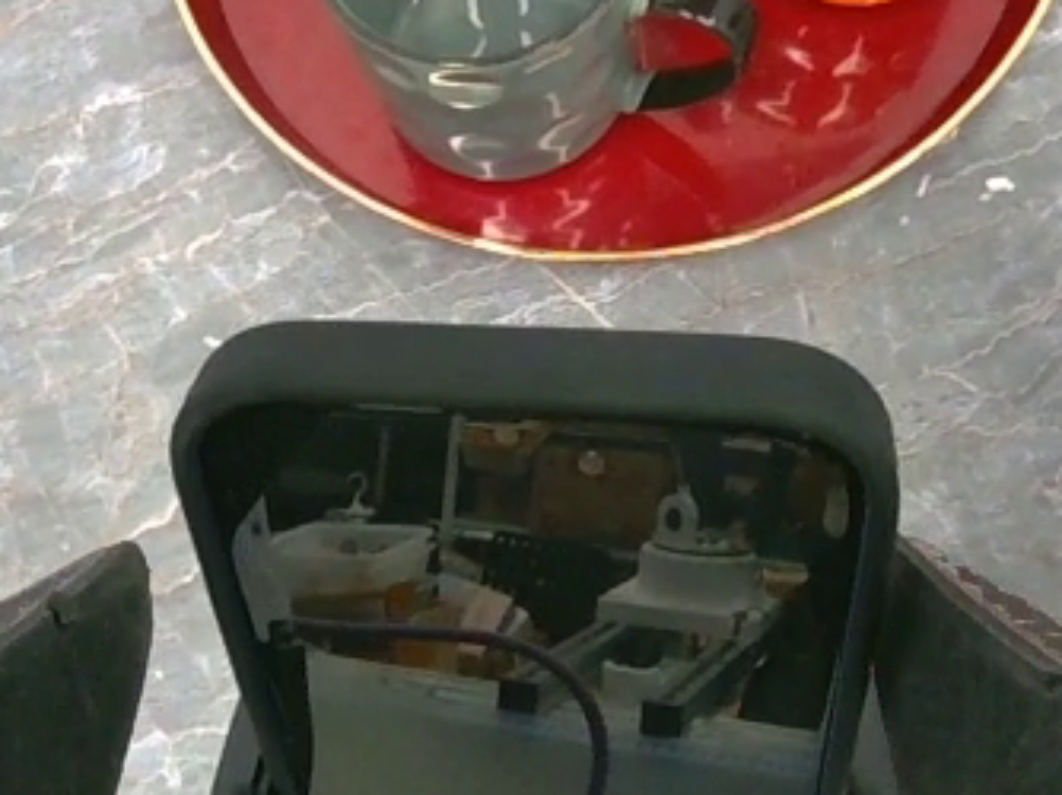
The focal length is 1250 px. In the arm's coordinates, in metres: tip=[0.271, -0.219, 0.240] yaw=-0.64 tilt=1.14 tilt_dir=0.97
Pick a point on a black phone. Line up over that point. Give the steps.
Black phone: pixel (548, 583)
Where the gripper would land: (506, 576)
Offset right in the picture ≈ 0.005 m
Offset up in the picture ≈ -0.004 m
Picture right, in the arm's axes = (cos(yaw), sin(yaw)) = (cos(-0.64), sin(-0.64)) = (0.802, -0.597)
Picture up, in the arm's axes = (-sin(yaw), cos(yaw)) = (0.597, 0.802)
Move = offset right · picture right + offset up · picture up = 0.005 · (0.802, -0.597) + (-0.004) · (0.597, 0.802) = (0.002, -0.006) m
New position = tip + move = (0.271, -0.219) + (0.002, -0.006) = (0.273, -0.225) m
Length of the move = √(0.002² + (-0.006)²) = 0.006 m
Lined up before the move (within 0.02 m)? 0.006 < 0.02, so yes
